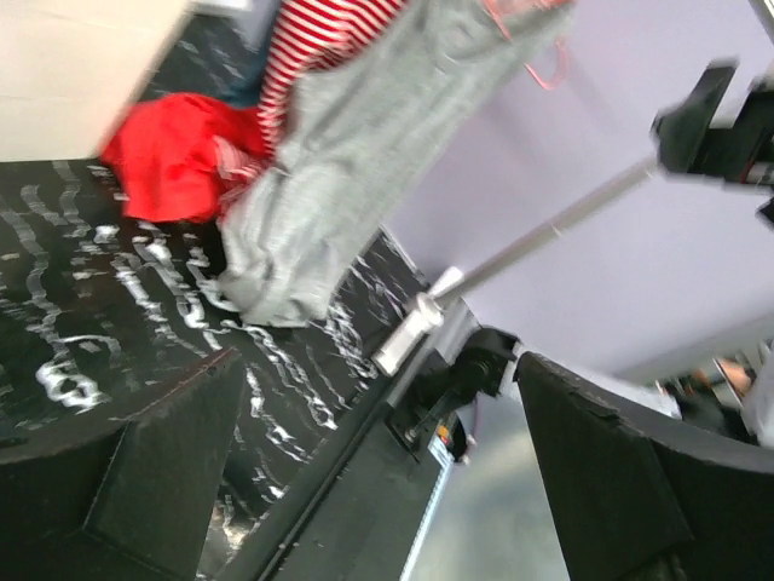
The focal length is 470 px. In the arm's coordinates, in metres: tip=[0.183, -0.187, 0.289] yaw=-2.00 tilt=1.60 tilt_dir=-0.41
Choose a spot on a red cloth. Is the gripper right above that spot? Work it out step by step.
Red cloth: at (184, 150)
Spot straight below the gripper: (55, 536)
Error right in the picture ≈ -0.049 m (measured in the arm's xy plane; from this camera angle, the point appears right of the landing spot)
Error up in the picture ≈ 0.340 m
Picture right, in the arm's axes = (cos(yaw), sin(yaw)) = (cos(-2.00), sin(-2.00)) = (-0.416, -0.909)
Picture up, in the arm's axes = (-sin(yaw), cos(yaw)) = (0.909, -0.416)
Move = error right × picture right + error up × picture up = -0.049 × (-0.416, -0.909) + 0.340 × (0.909, -0.416) = (0.329, -0.097) m
New position = tip + move = (0.183, -0.187) + (0.329, -0.097) = (0.512, -0.284) m
Distance to move = √(0.329² + (-0.097)²) = 0.343 m
Lined up (within 0.02 m)? 0.343 ≥ 0.02, so no
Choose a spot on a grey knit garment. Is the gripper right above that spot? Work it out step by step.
Grey knit garment: at (380, 115)
Spot straight below the gripper: (55, 536)
Error right in the picture ≈ 0.086 m
Error up in the picture ≈ 0.411 m
Picture right, in the arm's axes = (cos(yaw), sin(yaw)) = (cos(-2.00), sin(-2.00)) = (-0.416, -0.909)
Picture up, in the arm's axes = (-sin(yaw), cos(yaw)) = (0.909, -0.416)
Move = error right × picture right + error up × picture up = 0.086 × (-0.416, -0.909) + 0.411 × (0.909, -0.416) = (0.338, -0.249) m
New position = tip + move = (0.183, -0.187) + (0.338, -0.249) = (0.521, -0.436) m
Distance to move = √(0.338² + (-0.249)²) = 0.420 m
Lined up (within 0.02 m)? 0.420 ≥ 0.02, so no
